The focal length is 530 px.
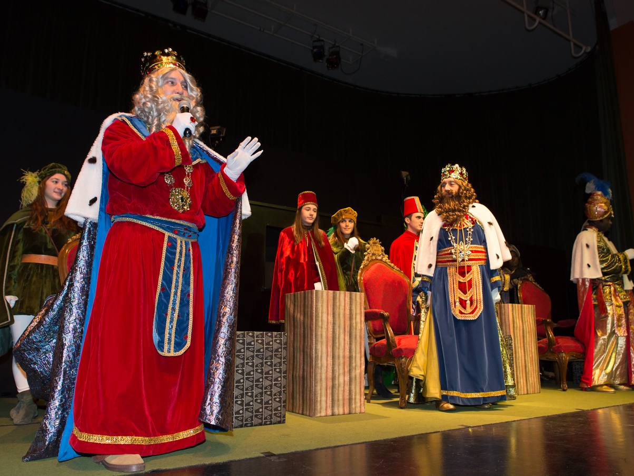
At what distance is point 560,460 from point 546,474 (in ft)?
0.89

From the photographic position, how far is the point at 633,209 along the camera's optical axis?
22.9 ft

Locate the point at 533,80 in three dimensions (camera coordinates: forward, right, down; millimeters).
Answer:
(9595, 3928, -2847)

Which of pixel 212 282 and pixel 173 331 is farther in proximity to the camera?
pixel 212 282

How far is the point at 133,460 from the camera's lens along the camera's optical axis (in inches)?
80.3

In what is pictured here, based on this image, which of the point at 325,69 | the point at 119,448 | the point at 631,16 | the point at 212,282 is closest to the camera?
the point at 119,448

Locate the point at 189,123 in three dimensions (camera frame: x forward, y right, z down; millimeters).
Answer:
(2229, -537, -483)

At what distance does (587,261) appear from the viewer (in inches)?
226

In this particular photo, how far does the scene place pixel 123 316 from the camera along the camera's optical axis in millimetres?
2173

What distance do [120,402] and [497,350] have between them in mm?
2927

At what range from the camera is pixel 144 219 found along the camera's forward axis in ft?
7.50

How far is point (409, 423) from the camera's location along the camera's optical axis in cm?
325

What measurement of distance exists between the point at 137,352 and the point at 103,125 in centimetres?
103

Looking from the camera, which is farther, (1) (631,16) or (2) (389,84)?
(2) (389,84)

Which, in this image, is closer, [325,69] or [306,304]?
[306,304]

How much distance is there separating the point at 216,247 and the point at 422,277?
2.13 m

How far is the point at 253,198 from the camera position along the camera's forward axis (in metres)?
6.84

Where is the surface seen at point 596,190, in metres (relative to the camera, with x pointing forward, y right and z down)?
(6.32, 3.33, -0.57)

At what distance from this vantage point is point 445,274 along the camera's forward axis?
4.20 meters

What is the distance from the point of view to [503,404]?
168 inches

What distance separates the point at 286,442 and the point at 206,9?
19.4ft

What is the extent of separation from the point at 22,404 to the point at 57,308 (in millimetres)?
1337

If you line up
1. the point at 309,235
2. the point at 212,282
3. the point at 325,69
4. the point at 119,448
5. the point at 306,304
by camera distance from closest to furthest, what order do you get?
the point at 119,448 → the point at 212,282 → the point at 306,304 → the point at 309,235 → the point at 325,69
